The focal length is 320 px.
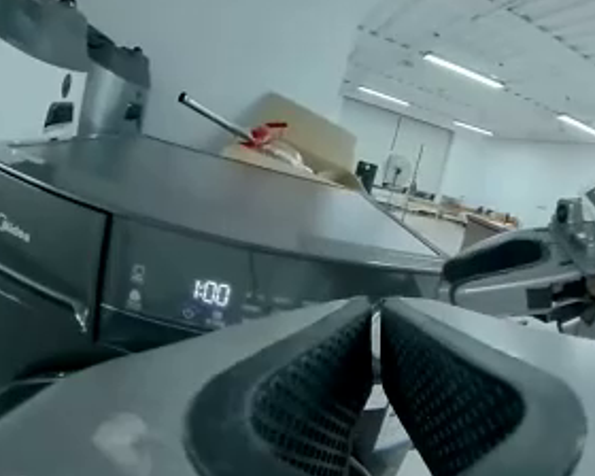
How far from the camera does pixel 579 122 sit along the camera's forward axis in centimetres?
345.1

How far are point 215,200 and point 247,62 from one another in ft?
4.58

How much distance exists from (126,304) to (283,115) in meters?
1.42

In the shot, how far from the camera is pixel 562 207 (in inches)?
9.07

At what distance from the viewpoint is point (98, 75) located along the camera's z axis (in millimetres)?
969

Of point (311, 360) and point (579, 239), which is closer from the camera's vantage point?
point (311, 360)

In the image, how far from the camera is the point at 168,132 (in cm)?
158.5

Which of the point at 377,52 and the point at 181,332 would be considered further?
the point at 377,52

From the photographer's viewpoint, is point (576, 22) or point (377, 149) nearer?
point (576, 22)

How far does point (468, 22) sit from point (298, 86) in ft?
7.19

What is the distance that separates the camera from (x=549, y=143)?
438.0cm

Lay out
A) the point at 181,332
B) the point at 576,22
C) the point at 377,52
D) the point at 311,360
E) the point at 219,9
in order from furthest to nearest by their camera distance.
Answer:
the point at 377,52 > the point at 576,22 > the point at 219,9 > the point at 181,332 > the point at 311,360

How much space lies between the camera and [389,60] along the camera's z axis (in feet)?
12.66

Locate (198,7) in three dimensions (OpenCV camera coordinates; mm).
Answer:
(-555, -1108, 1343)

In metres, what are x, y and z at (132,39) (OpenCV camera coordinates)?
(-0.880, -0.927, 1.370)

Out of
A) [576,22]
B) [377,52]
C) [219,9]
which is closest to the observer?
[219,9]

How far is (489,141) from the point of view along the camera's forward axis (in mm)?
5055

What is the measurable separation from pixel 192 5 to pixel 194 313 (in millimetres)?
1643

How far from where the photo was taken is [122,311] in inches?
11.98

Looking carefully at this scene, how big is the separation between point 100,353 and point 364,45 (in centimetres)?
445.1

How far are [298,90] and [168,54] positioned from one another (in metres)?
0.70

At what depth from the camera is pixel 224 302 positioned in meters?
0.31

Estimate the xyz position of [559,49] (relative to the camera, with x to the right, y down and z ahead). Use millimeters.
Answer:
(2532, -1707, 2071)
